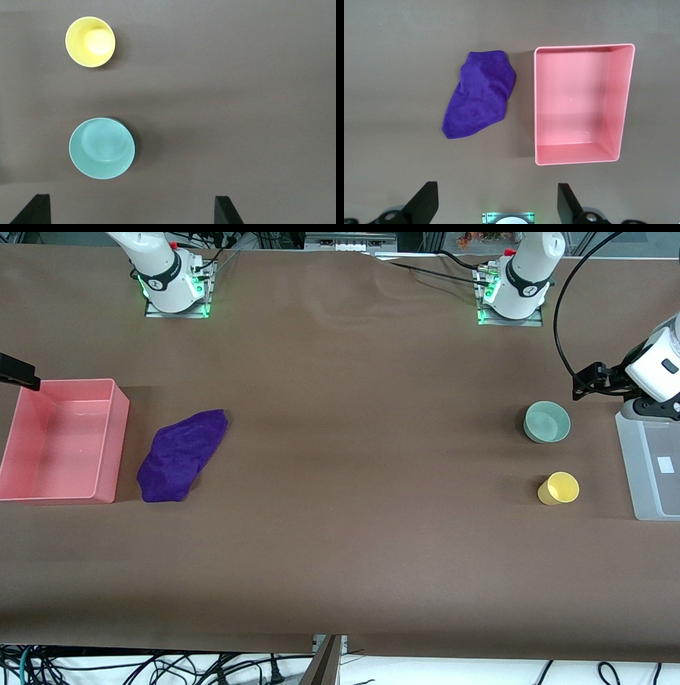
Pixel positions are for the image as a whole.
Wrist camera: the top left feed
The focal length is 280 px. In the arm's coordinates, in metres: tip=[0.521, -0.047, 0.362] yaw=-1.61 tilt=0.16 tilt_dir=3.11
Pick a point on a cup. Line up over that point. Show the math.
Cup: pixel (91, 43)
Going straight down, the gripper lands at: (145, 79)
Error right in the picture ≈ -0.096 m
Error up in the picture ≈ 0.069 m
Picture right, in the arm's axes = (cos(yaw), sin(yaw)) = (cos(-1.61), sin(-1.61)) = (-0.039, -0.999)
Picture up, in the arm's axes = (-sin(yaw), cos(yaw)) = (0.999, -0.039)
Move = error right × picture right + error up × picture up = -0.096 × (-0.039, -0.999) + 0.069 × (0.999, -0.039) = (0.073, 0.093) m
Goal = tip + move = (0.521, -0.047) + (0.073, 0.093) = (0.594, 0.046) m
Length of the move = √(0.073² + 0.093²) = 0.118 m
Lined up already (within 0.02 m)? 0.118 ≥ 0.02, so no
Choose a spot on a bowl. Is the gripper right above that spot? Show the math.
Bowl: pixel (102, 148)
Going straight down, the gripper lands at: (145, 79)
Error right in the picture ≈ -0.090 m
Error up in the picture ≈ -0.137 m
Picture right, in the arm's axes = (cos(yaw), sin(yaw)) = (cos(-1.61), sin(-1.61)) = (-0.039, -0.999)
Picture up, in the arm's axes = (-sin(yaw), cos(yaw)) = (0.999, -0.039)
Move = error right × picture right + error up × picture up = -0.090 × (-0.039, -0.999) + (-0.137) × (0.999, -0.039) = (-0.133, 0.095) m
Goal = tip + move = (0.521, -0.047) + (-0.133, 0.095) = (0.388, 0.048) m
Length of the move = √((-0.133)² + 0.095²) = 0.163 m
Lined up (within 0.02 m)? 0.163 ≥ 0.02, so no
